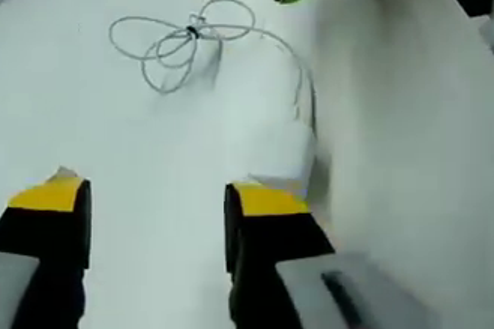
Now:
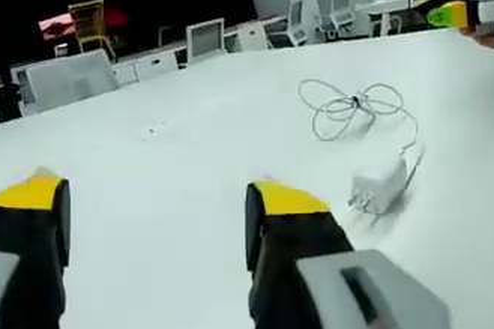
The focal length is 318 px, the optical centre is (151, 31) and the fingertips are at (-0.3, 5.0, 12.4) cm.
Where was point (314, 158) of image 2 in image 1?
[159, 120]
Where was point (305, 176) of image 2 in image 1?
[160, 147]
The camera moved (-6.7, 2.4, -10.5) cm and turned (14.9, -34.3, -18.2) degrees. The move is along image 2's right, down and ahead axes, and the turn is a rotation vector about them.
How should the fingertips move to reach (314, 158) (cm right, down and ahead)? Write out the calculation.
Match in image 1: (159, 120)
Lens distortion: too large to triangulate
Depth by eye ≈ 29.5 cm
Right of the camera ≈ 17.9 cm
Down from the camera ≈ 13.9 cm
Offset = (right, down, depth) - fingertips = (17.9, 13.9, 29.5) - (-0.3, 5.0, 12.4) = (18.2, 8.9, 17.1) cm
Would the fingertips close on that exact spot? no
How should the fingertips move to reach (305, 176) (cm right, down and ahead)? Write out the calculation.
Match in image 1: (160, 147)
Lens distortion: too large to triangulate
Depth by eye ≈ 26.7 cm
Right of the camera ≈ 15.4 cm
Down from the camera ≈ 14.5 cm
Offset = (right, down, depth) - fingertips = (15.4, 14.5, 26.7) - (-0.3, 5.0, 12.4) = (15.7, 9.5, 14.3) cm
Would the fingertips close on that exact spot? no
